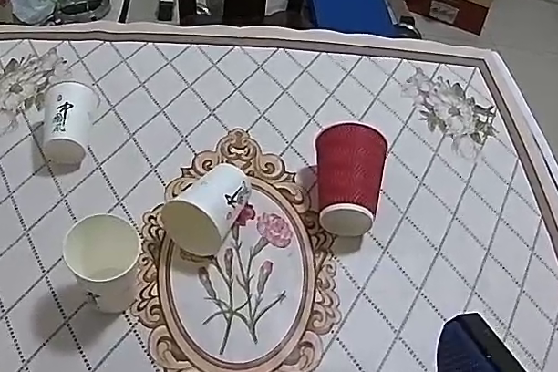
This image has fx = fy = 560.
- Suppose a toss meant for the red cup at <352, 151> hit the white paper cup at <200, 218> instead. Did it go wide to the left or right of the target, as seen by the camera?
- left
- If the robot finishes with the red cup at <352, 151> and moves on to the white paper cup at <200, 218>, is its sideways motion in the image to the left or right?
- left
